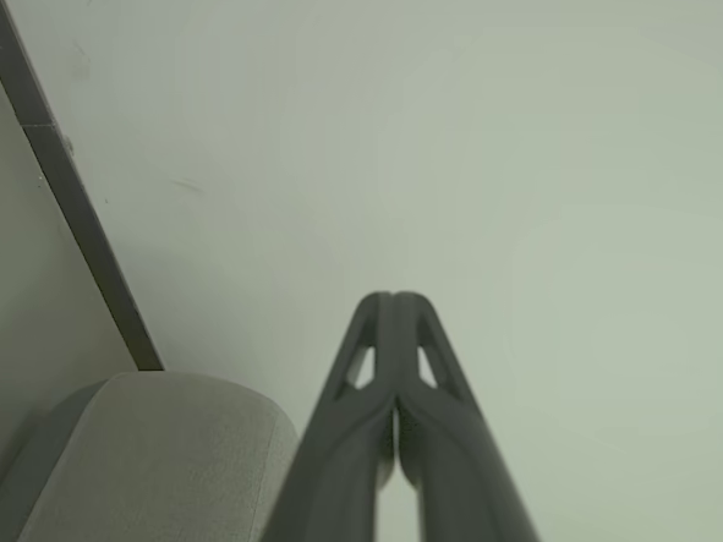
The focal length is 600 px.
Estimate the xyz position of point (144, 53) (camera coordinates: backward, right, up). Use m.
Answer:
(-0.599, -0.212, 0.214)

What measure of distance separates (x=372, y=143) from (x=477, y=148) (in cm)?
10.6

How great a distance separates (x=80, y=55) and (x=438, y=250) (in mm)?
415

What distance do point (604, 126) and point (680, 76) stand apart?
0.262 ft

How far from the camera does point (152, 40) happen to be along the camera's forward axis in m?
0.592

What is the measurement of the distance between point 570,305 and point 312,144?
0.337 metres

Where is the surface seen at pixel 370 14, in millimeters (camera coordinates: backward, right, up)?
(-547, 9, 236)

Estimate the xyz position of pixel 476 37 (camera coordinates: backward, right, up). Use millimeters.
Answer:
(-542, 107, 216)

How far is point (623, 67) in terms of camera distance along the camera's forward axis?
535 mm

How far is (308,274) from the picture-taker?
69.3cm

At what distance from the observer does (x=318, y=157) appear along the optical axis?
0.624m

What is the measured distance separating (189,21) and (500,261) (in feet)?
1.307

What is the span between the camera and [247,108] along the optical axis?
1.999 ft

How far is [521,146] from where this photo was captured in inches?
23.01

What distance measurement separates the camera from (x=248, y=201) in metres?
0.656

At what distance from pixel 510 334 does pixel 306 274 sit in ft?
0.819

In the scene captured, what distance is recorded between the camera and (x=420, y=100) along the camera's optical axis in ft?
1.900

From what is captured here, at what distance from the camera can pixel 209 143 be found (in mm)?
632
